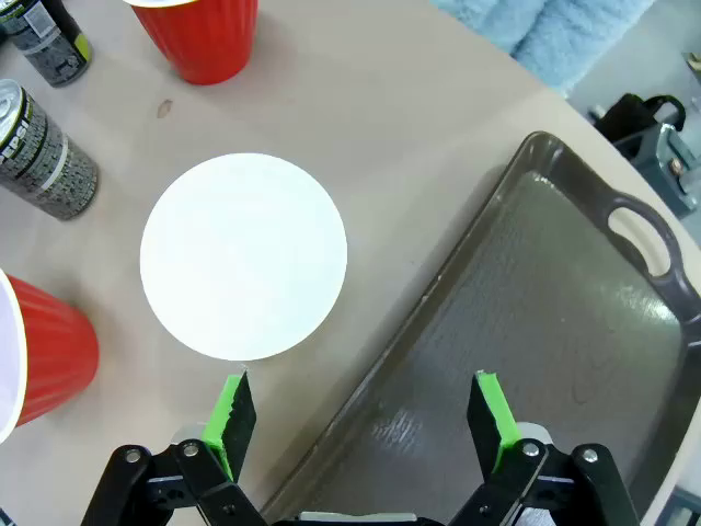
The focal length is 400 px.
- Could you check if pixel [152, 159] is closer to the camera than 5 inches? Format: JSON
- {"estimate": false}
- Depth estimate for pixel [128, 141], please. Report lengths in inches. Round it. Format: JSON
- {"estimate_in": 10}
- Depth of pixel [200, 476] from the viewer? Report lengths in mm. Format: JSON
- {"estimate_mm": 83}
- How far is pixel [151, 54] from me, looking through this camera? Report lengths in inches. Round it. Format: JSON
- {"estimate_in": 11}
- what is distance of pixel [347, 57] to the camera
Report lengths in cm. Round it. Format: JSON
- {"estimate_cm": 28}
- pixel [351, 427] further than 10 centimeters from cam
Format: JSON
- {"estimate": true}
